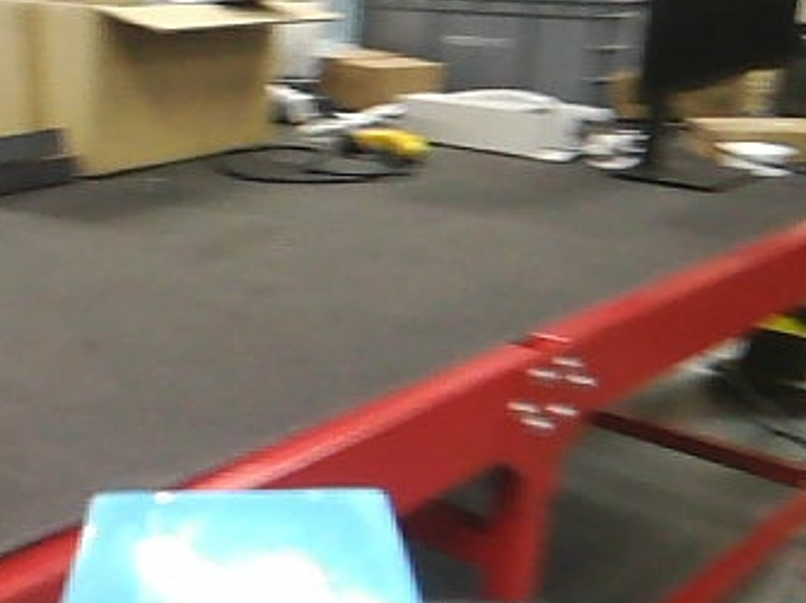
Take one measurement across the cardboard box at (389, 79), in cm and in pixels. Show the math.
Physical span ≈ 22.7 cm
Endpoints: (322, 79), (442, 79)
Span in the image = 442 - 322 = 120 px
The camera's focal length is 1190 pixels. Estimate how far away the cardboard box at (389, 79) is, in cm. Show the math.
Distance = focal length × physical span / span in the image = 1190 × 22.7 / 120 = 225.1 cm
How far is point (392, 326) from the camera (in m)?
1.157
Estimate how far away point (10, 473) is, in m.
0.862
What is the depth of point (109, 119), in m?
1.713
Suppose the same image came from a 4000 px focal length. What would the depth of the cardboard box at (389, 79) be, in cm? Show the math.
Distance = focal length × physical span / span in the image = 4000 × 22.7 / 120 = 756.7 cm
